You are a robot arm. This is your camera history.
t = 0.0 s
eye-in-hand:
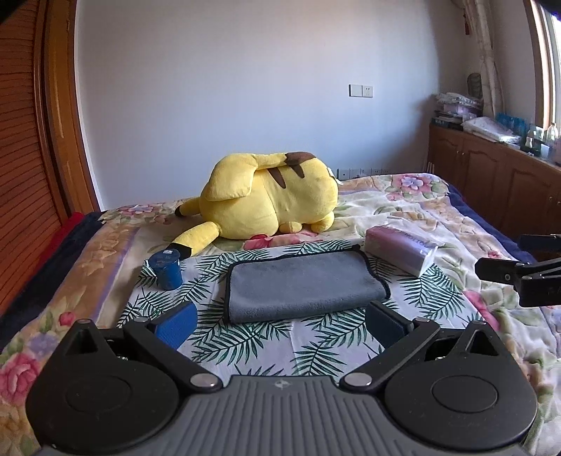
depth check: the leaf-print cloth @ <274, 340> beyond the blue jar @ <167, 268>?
No.
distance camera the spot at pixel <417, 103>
148.2 cm.
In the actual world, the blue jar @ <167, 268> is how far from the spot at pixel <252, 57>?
140.6 cm.
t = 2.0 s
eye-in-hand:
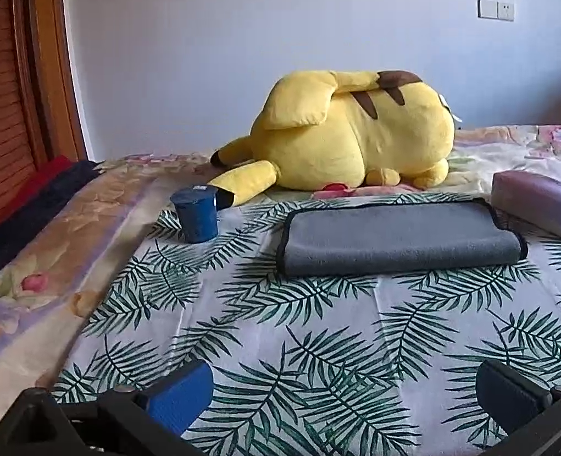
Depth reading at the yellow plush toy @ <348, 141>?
70.2 cm.
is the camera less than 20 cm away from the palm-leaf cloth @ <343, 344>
No.
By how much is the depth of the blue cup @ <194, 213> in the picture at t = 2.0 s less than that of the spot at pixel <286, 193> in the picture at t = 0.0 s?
13.5 cm.
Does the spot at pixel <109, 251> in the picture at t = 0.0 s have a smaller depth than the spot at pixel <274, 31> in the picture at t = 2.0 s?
Yes.
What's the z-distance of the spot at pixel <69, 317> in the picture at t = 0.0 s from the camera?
39.5 cm.
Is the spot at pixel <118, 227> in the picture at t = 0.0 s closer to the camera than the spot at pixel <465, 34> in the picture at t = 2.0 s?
Yes.
